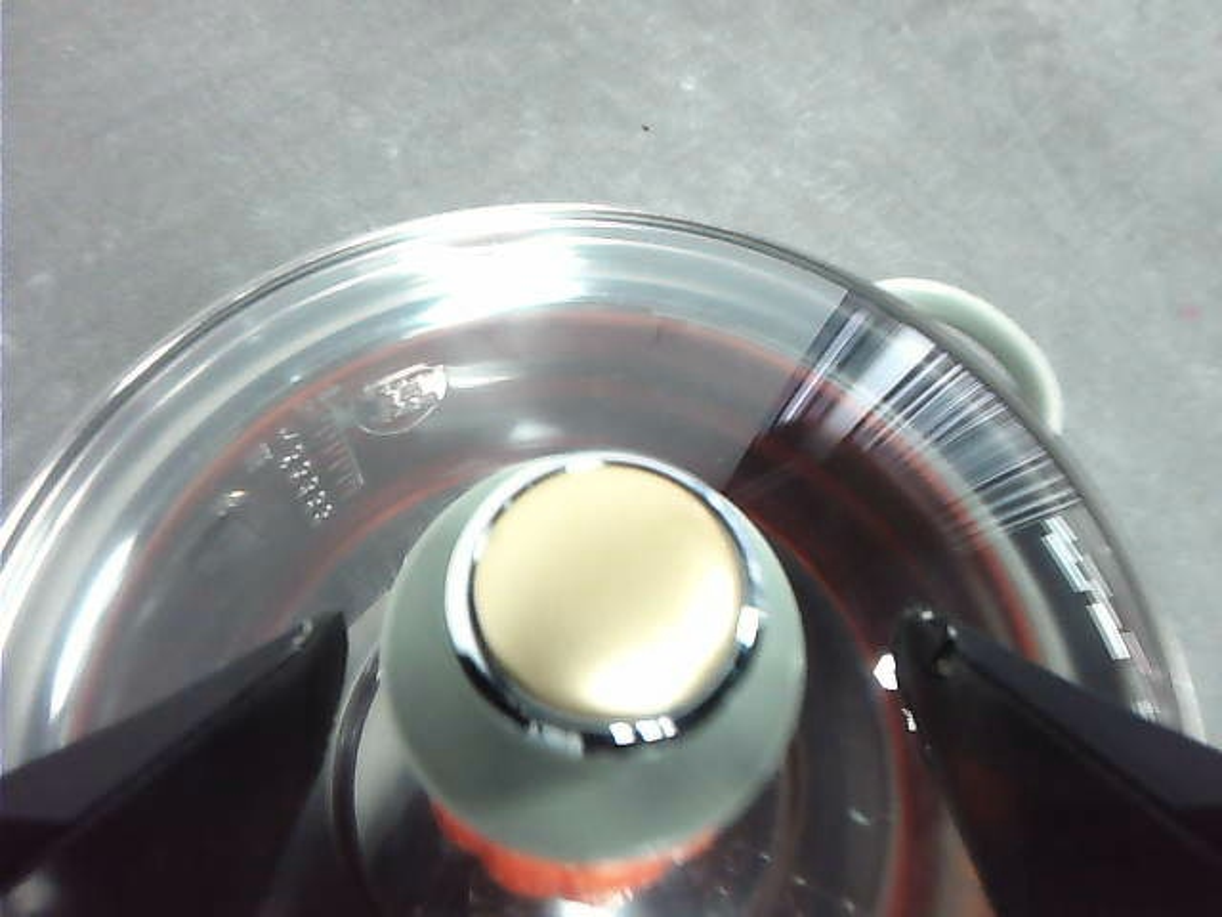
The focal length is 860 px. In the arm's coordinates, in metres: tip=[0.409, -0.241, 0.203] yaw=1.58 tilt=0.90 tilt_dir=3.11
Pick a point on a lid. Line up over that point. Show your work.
Lid: at (252, 486)
Spot straight below the gripper: (624, 635)
Error right in the image ≈ -0.088 m
Error up in the image ≈ 0.060 m
Image right, in the arm's axes = (cos(yaw), sin(yaw)) = (cos(1.58), sin(1.58)) = (-0.009, 1.000)
Image up, in the arm's axes = (-sin(yaw), cos(yaw)) = (-1.000, -0.009)
Move = error right × image right + error up × image up = -0.088 × (-0.009, 1.000) + 0.060 × (-1.000, -0.009) = (-0.059, -0.089) m
Goal = tip + move = (0.409, -0.241) + (-0.059, -0.089) = (0.350, -0.330) m
Distance to move = √((-0.059)² + (-0.089)²) = 0.107 m
Lined up before the move (within 0.02 m)? 0.107 ≥ 0.02, so no
